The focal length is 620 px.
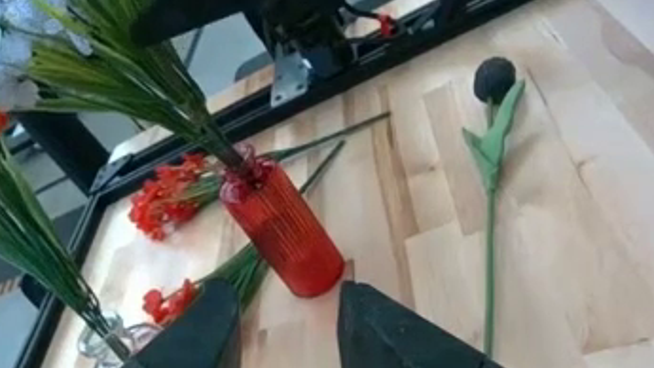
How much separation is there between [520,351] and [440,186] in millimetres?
176

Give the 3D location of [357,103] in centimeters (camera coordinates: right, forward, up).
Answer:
(3.1, 69.7, 8.9)

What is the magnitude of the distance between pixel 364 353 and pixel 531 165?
17.06 inches

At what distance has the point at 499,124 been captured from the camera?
52.0 centimetres

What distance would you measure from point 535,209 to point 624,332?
11.8 centimetres

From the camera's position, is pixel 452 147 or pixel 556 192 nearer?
pixel 556 192

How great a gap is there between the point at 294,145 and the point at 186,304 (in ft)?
0.830

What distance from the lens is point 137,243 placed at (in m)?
0.703

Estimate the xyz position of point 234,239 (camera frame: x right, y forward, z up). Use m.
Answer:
(-0.095, 0.613, -0.056)

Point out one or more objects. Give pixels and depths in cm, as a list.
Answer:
- red vase (287, 239): 46.5 cm

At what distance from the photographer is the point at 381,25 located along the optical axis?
0.739 m

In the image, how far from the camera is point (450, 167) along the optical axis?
0.540 metres

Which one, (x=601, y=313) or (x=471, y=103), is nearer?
(x=601, y=313)

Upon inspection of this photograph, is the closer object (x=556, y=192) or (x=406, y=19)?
(x=556, y=192)

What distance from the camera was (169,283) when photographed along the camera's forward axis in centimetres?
60.8

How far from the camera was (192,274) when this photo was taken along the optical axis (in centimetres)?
60.4

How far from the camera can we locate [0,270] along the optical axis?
121.44 inches

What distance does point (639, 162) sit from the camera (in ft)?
1.471
